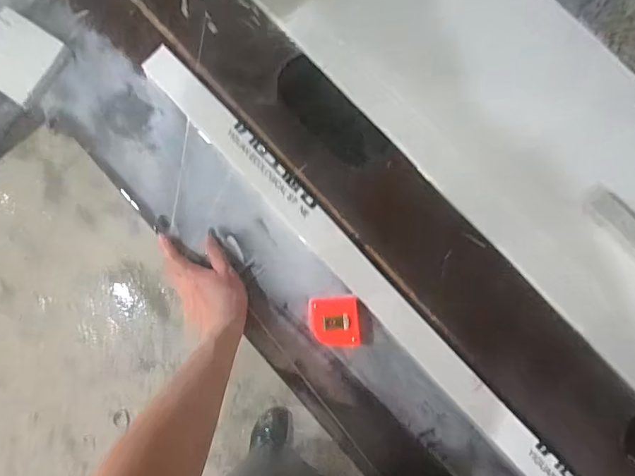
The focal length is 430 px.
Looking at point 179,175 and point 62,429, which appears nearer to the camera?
point 179,175

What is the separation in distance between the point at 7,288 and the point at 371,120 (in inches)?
54.26

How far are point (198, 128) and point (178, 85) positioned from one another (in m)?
0.066

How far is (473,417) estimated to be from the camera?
54.4 cm

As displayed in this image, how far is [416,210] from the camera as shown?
22.70 inches

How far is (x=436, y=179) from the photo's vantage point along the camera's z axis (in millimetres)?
575

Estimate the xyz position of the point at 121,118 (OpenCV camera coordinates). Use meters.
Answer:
(-0.275, -0.168, 0.593)

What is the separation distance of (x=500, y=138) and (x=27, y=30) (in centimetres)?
67.6

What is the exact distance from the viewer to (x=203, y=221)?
0.583m

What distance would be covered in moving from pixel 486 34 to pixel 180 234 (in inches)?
18.28

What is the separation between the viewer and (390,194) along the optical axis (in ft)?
1.906

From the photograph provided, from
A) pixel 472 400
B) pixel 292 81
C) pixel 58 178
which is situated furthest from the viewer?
pixel 58 178

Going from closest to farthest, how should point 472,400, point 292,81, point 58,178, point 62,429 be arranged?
point 472,400 < point 292,81 < point 62,429 < point 58,178

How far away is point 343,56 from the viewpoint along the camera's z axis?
593 mm

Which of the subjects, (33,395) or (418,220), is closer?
(418,220)

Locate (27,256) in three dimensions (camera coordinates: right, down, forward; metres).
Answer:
(-0.964, 0.061, 1.352)

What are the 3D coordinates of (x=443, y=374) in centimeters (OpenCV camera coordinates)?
(15.7, 17.1, 55.0)

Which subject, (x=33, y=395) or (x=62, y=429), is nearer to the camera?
(x=62, y=429)

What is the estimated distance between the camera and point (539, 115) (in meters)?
0.563

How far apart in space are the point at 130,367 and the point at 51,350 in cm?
34.3

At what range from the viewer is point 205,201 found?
0.586 meters

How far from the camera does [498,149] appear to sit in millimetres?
559

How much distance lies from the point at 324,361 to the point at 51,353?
1.247m
